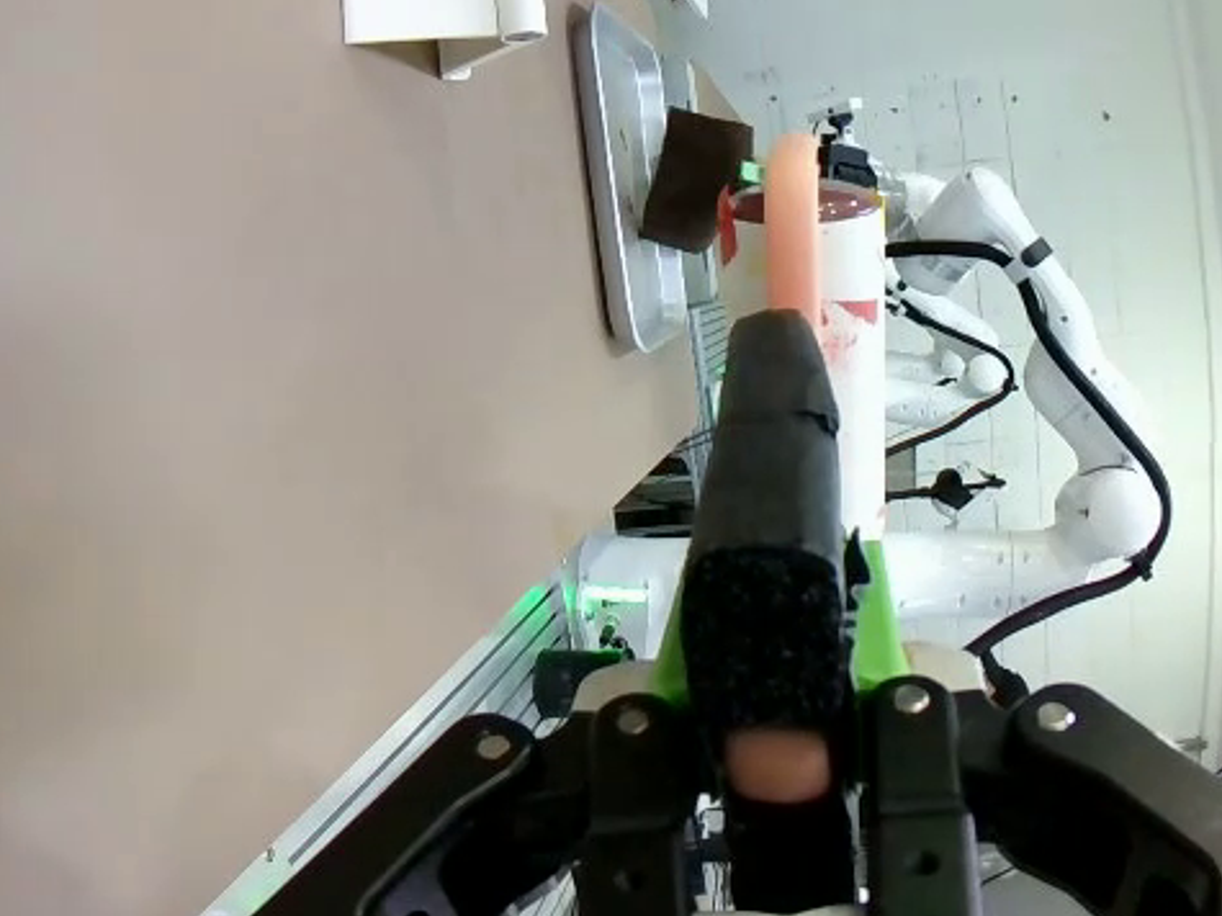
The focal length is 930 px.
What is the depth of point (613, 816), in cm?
9.2
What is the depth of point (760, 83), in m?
4.286
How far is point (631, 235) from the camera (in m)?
0.994
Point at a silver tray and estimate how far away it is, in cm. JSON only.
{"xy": [631, 312], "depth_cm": 97.7}
